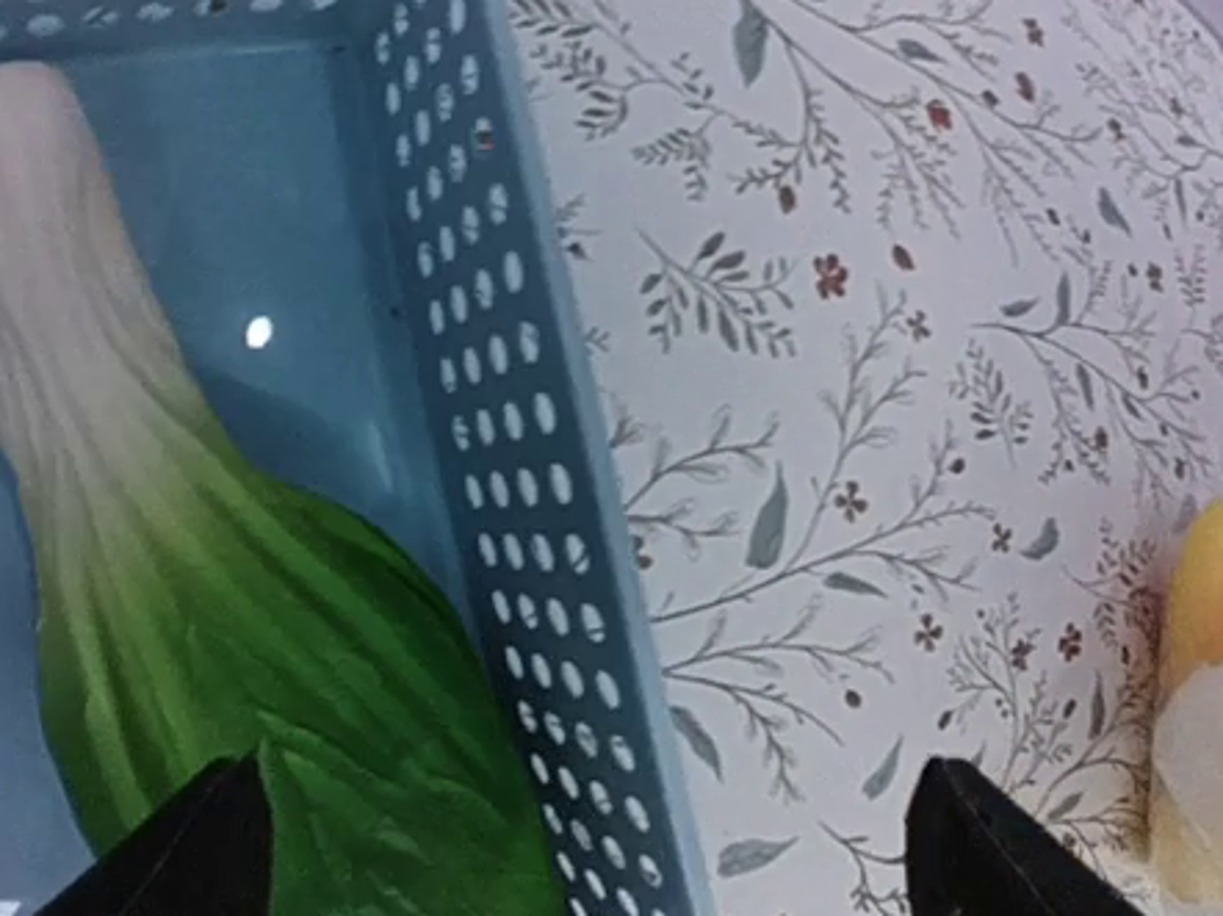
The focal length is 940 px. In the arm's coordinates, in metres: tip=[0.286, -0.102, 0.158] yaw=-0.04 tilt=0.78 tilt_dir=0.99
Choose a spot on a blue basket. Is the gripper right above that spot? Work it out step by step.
Blue basket: at (297, 56)
Spot straight below the gripper: (381, 688)
Error right in the picture ≈ -0.015 m
Error up in the picture ≈ 0.161 m
Picture right, in the arm's axes = (cos(yaw), sin(yaw)) = (cos(-0.04), sin(-0.04)) = (0.999, -0.040)
Picture up, in the arm's axes = (-sin(yaw), cos(yaw)) = (0.040, 0.999)
Move = error right * picture right + error up * picture up = -0.015 * (0.999, -0.040) + 0.161 * (0.040, 0.999) = (-0.009, 0.161) m
Target = tip + move = (0.286, -0.102) + (-0.009, 0.161) = (0.277, 0.059) m
Distance to move = sqrt((-0.009)^2 + 0.161^2) = 0.161 m
Lined up (within 0.02 m)? 0.161 >= 0.02, so no
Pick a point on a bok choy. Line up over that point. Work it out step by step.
Bok choy: at (228, 618)
Spot straight below the gripper: (381, 688)
Error right in the picture ≈ -0.030 m
Error up in the picture ≈ 0.013 m
Picture right, in the arm's axes = (cos(yaw), sin(yaw)) = (cos(-0.04), sin(-0.04)) = (0.999, -0.040)
Picture up, in the arm's axes = (-sin(yaw), cos(yaw)) = (0.040, 0.999)
Move = error right * picture right + error up * picture up = -0.030 * (0.999, -0.040) + 0.013 * (0.040, 0.999) = (-0.029, 0.014) m
Target = tip + move = (0.286, -0.102) + (-0.029, 0.014) = (0.257, -0.088) m
Distance to move = sqrt((-0.029)^2 + 0.014^2) = 0.032 m
Lined up already (within 0.02 m)? 0.032 >= 0.02, so no
